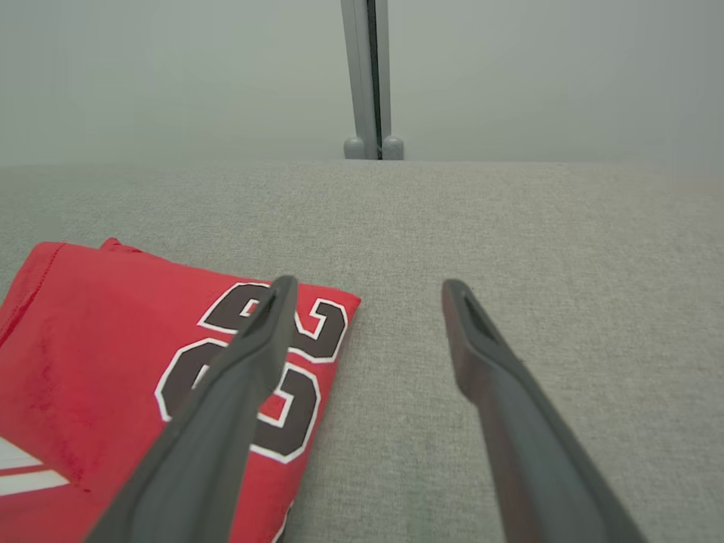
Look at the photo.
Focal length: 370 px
<question>What's the distance from my viewpoint to point <411, 438> (inches)? Digits only.</question>
<answer>7.4</answer>
<question>Point <658, 346> to point <411, 438>, how far (inches)? Digits only.</question>
<answer>6.2</answer>
<question>The folded garment seen at <90, 340> is how far from the camera (inches)? Digits only.</question>
<answer>8.1</answer>
<question>How far back from the lens is point <360, 78> (inches)? Digits only.</question>
<answer>23.2</answer>
<question>Which is nearest the camera out of point <632, 416> and point <596, 159>?</question>
<answer>point <632, 416></answer>
<question>Note to self: check how much farther point <599, 193> is from the camera than point <658, 346>. Use inches. Digits only.</question>
<answer>4.3</answer>
<question>How distant is point <360, 78> from point <494, 392> (inches)? Digits only.</question>
<answer>24.2</answer>
<question>For this image, determine the depth of point <494, 392>. Use inches. Digits only.</question>
<answer>2.9</answer>
